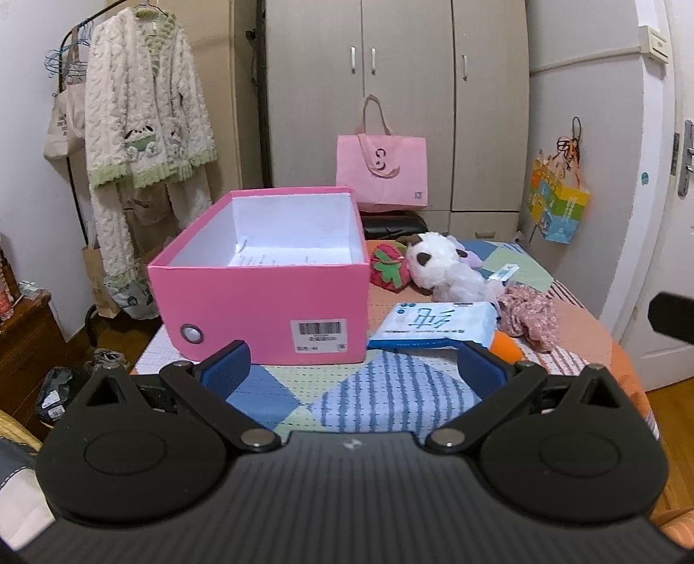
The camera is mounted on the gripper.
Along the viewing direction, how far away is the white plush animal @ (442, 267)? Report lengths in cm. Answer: Roughly 41.0 centimeters from the viewpoint.
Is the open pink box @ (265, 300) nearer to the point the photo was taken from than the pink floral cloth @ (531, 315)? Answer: yes
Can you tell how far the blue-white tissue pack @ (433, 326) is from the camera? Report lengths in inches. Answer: The blue-white tissue pack @ (433, 326) sits about 12.6 inches away.
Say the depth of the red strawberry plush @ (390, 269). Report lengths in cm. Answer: Roughly 43.3 centimeters from the viewpoint.
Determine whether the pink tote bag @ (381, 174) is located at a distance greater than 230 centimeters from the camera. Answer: no
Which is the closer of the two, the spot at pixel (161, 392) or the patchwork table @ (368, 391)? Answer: The spot at pixel (161, 392).
